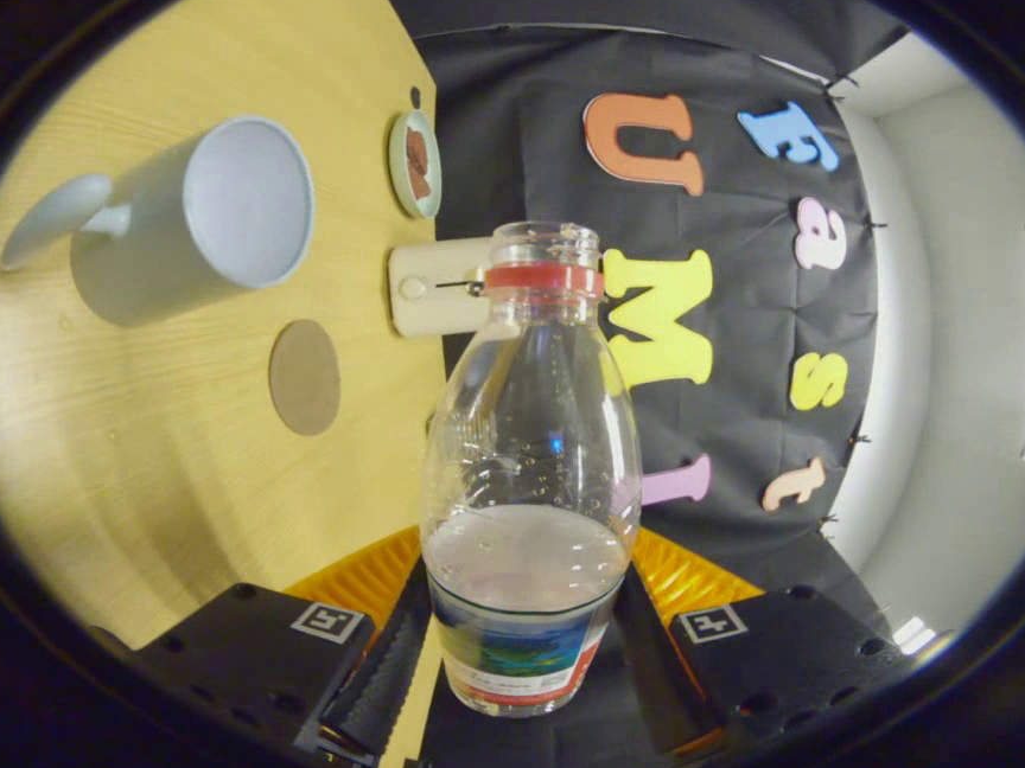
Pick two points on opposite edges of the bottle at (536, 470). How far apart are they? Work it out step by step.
Actual span ≈ 5.6 cm
Endpoints: (425, 464), (641, 476)
Apparent span = sqrt((641 - 425)^2 + (476 - 464)^2) = 216 px
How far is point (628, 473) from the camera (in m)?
0.094
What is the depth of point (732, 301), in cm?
86.1
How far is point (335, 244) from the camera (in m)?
0.347
